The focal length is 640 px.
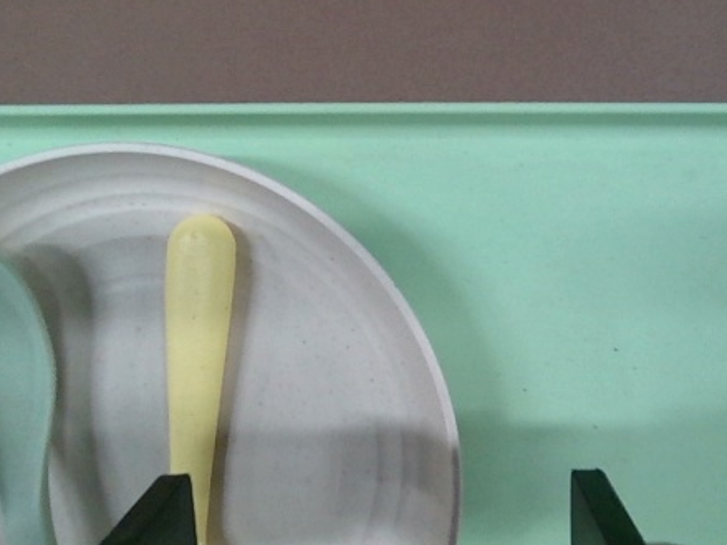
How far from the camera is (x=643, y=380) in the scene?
20.0cm

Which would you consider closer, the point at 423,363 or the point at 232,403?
the point at 423,363

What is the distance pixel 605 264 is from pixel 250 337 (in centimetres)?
11.7

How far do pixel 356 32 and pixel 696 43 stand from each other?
4.33 inches

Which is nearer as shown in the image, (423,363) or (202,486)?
(423,363)

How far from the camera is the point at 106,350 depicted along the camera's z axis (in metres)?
0.22

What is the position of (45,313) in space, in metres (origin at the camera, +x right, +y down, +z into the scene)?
(-0.103, 0.013, 0.219)

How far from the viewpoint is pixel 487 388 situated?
0.680ft

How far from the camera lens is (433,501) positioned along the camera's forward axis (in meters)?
0.20

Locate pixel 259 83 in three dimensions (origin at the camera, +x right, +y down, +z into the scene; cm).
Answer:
(-3.4, -6.2, 21.3)

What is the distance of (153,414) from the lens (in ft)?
0.72

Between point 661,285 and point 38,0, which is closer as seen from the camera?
point 661,285

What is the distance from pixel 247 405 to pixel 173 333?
33 millimetres

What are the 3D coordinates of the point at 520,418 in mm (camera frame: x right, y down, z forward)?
(51, 47, 206)

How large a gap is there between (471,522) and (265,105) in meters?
0.15

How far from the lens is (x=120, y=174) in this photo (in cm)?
20.1

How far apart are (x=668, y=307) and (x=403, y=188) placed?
0.307 ft

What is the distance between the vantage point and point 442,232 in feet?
0.68

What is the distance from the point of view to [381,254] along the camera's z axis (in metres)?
0.21

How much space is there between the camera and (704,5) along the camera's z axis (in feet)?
0.63
